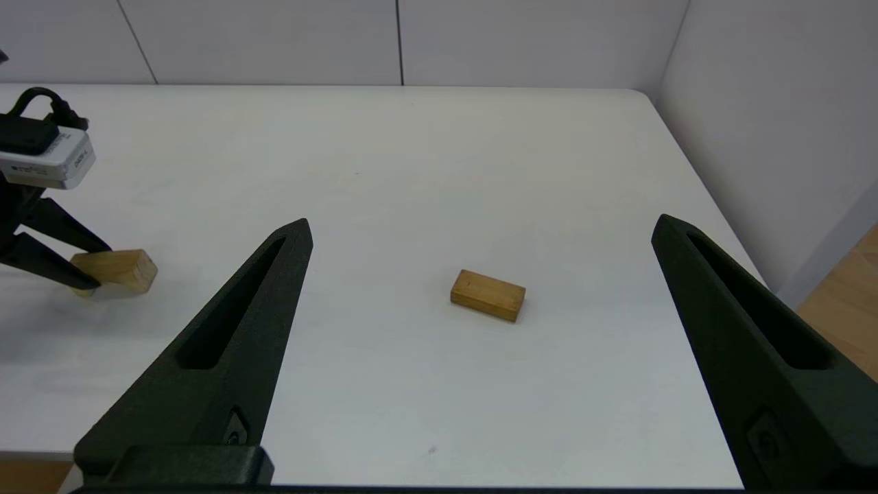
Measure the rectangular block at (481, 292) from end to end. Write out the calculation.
True span ≈ 5.6 cm
Edges: (454, 284), (521, 305)
Span in the image = √((521 - 454)² + (305 - 284)²) = 70 px
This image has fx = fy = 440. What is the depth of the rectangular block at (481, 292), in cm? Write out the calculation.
Depth = focal length × true span / span in the image = 440 × 5.6 / 70 = 35.2 cm
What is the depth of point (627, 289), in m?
0.39
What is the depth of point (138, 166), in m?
0.52
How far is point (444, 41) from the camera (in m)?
0.62
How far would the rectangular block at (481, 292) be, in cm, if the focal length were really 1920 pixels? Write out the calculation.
Depth = focal length × true span / span in the image = 1920 × 5.6 / 70 = 153.6 cm
